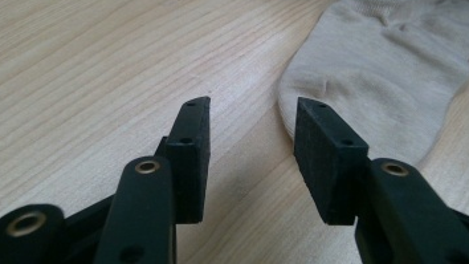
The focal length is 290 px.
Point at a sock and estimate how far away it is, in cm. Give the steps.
Pixel: (380, 63)
Opposite edges: (318, 21), (454, 94)
Span in the image = sqrt((454 - 318)^2 + (94 - 21)^2) = 154 px
Actual span ≈ 8.5 cm
Distance = focal length * actual span / span in the image = 290 * 8.5 / 154 = 16.0 cm
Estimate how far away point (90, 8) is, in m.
0.180
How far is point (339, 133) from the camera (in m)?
0.078
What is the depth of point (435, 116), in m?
0.149
